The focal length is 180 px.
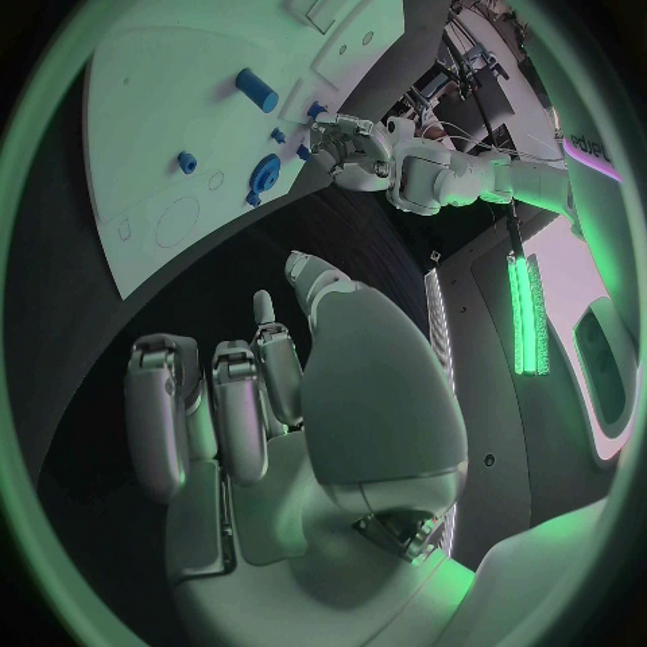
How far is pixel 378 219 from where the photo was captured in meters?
2.146

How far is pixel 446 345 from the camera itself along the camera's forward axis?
5.557 ft

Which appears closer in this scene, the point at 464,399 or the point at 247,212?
the point at 247,212

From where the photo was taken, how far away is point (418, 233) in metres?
2.465

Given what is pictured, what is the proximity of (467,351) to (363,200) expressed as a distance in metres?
1.823

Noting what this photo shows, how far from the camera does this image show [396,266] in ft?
6.678

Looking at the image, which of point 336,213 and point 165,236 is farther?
point 336,213

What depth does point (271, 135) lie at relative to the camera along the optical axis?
0.661 feet

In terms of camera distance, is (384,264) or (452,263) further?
(452,263)

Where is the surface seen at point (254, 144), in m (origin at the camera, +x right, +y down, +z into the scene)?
(-0.087, -0.192, 0.190)

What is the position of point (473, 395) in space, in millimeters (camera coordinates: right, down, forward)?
(1347, 504, 1185)

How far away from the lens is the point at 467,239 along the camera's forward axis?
2.167m

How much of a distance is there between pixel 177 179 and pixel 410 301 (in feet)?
7.281

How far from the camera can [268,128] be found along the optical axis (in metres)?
0.186

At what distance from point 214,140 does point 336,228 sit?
53.60 inches

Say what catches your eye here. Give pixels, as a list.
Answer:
- board (162, 95)

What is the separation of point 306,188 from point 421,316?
206.6cm

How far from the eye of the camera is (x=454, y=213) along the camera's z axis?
2082mm
